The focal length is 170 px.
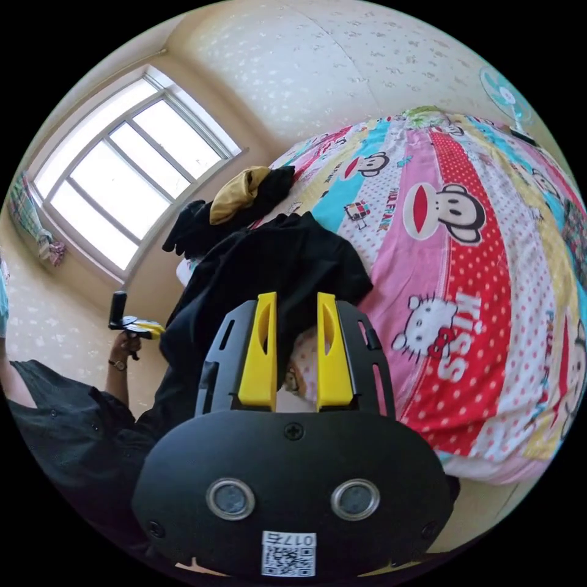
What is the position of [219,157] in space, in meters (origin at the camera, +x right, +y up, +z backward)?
(-0.758, 1.441, -1.300)

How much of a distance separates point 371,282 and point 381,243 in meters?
0.08

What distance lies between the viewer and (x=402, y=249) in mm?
220

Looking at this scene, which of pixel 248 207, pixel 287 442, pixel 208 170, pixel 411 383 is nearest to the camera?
pixel 287 442

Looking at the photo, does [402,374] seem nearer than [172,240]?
Yes

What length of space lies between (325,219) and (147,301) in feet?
5.28

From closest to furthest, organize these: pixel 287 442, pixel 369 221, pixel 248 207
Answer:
pixel 287 442 → pixel 369 221 → pixel 248 207

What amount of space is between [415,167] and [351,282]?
40.2 cm

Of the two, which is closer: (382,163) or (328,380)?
(328,380)

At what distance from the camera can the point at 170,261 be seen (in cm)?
126.0

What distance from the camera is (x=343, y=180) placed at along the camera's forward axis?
422mm

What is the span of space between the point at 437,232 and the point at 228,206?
0.58 metres

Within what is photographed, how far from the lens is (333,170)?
19.35 inches

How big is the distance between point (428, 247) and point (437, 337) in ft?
0.44

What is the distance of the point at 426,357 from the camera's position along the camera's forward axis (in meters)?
0.14

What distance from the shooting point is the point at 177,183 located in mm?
1141

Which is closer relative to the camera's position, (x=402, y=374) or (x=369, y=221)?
(x=402, y=374)

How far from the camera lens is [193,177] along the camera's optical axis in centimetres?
120.8

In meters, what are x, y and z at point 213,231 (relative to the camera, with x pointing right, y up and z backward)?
(-0.300, 0.254, -0.576)

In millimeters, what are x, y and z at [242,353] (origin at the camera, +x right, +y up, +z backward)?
(-24, -25, -75)

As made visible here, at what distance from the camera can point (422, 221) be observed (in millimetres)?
222

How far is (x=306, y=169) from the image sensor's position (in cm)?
63.5

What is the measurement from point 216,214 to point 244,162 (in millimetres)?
1331
